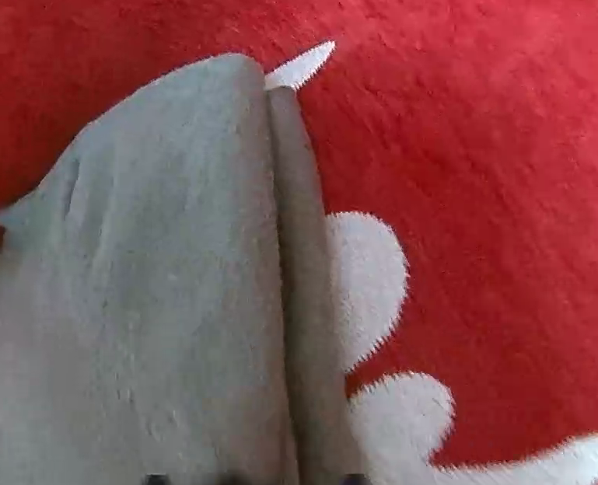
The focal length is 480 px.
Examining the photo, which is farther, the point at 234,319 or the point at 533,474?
the point at 234,319

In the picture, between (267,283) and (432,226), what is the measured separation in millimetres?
54

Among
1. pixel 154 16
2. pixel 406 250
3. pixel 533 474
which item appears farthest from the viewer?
pixel 154 16

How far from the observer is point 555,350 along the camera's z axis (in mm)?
115

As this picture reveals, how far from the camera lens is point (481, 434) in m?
0.115

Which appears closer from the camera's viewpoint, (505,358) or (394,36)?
(505,358)

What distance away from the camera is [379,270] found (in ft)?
0.483

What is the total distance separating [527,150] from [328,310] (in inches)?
3.26

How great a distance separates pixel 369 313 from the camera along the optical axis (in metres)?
0.144

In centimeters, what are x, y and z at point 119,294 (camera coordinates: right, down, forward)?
(-7.2, 1.9, 18.3)

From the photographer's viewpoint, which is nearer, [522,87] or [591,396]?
[591,396]

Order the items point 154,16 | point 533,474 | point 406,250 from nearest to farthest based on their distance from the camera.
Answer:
point 533,474 < point 406,250 < point 154,16

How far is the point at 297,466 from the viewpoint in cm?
13.1

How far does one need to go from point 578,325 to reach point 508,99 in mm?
77

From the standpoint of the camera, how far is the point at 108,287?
0.620 feet

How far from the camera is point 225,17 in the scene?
23.1cm

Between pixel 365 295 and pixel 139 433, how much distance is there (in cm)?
9.3

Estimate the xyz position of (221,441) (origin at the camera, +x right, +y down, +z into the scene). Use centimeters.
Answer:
(-2.3, 5.8, 13.1)

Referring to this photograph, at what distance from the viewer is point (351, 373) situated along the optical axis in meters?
0.139

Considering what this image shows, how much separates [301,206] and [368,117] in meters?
0.042

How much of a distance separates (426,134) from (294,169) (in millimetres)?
48

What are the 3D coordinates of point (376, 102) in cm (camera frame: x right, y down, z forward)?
(2.9, -5.3, 17.1)

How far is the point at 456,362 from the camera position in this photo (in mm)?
126
